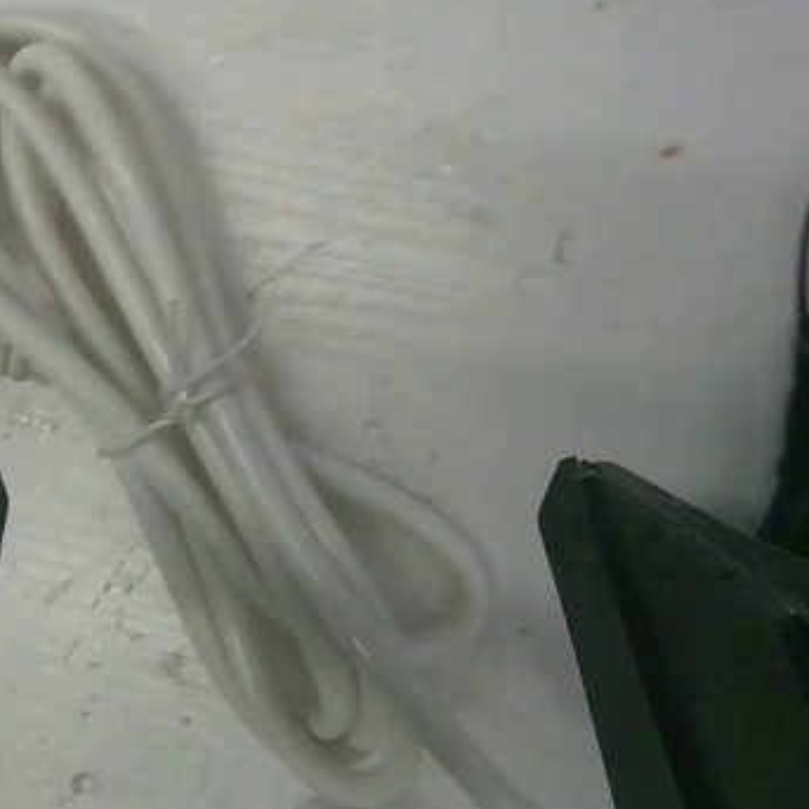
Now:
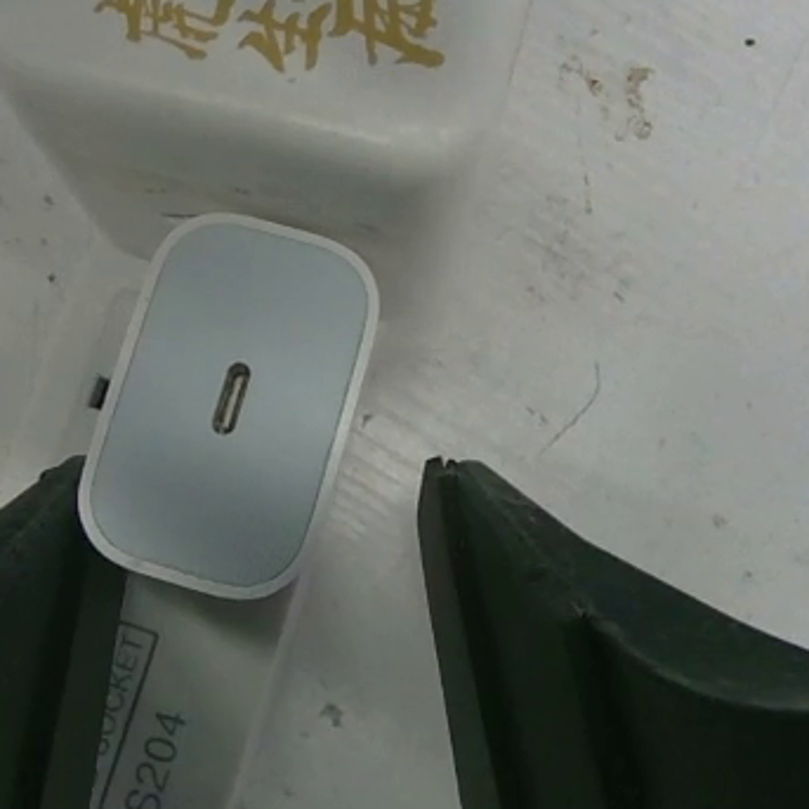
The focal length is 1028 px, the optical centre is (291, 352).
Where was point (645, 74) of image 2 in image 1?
out of view
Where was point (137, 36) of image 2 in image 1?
out of view
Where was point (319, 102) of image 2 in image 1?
out of view
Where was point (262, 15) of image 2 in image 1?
out of view
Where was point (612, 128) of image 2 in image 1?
out of view
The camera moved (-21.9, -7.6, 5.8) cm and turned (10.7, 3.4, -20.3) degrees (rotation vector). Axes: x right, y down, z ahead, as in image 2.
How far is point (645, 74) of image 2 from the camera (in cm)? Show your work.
Same point in image 1: out of view, so can't triangulate
Depth ≈ 19.9 cm
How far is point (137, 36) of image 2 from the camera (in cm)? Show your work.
Same point in image 1: out of view, so can't triangulate
Depth ≈ 10.5 cm
